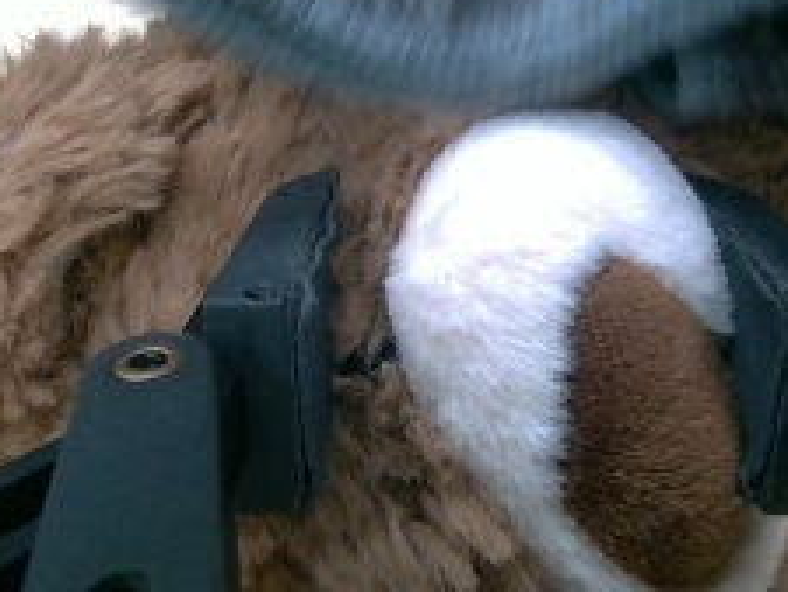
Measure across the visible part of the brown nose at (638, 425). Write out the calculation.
True size ~ 1.6 cm
Edges: (573, 431), (733, 418)
Size in pixels = sqrt((733 - 573)**2 + (431 - 418)**2) = 161 px
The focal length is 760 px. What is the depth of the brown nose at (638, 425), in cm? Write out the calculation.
Depth = focal length * true size / size in pixels = 760 * 1.6 / 161 = 7.6 cm
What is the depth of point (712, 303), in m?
0.081
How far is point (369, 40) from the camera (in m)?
0.104
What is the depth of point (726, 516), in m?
0.074
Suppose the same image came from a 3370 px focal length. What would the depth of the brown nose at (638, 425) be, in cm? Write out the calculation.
Depth = focal length * true size / size in pixels = 3370 * 1.6 / 161 = 33.5 cm
